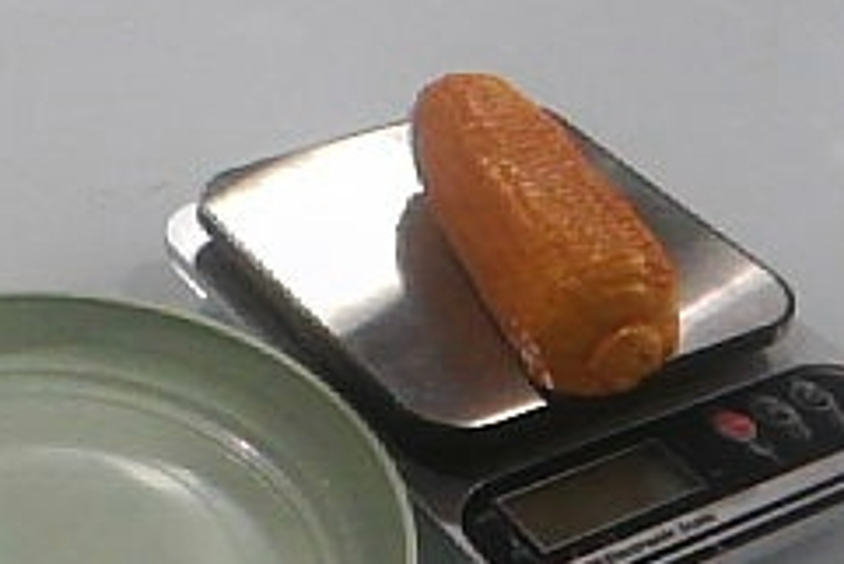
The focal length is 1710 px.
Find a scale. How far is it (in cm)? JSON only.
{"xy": [593, 509], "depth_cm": 44.1}
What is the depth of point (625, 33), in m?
0.712
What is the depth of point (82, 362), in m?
0.497
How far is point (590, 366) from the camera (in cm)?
43.5
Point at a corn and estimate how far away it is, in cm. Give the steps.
Location: (572, 274)
Edges: (466, 276), (612, 185)
Size in the image = sqrt((612 - 466)**2 + (276 - 185)**2) = 172 px
Real size ~ 4.5 cm
Distance from the camera = focal length * real size / size in the image = 1710 * 4.5 / 172 = 44.7 cm
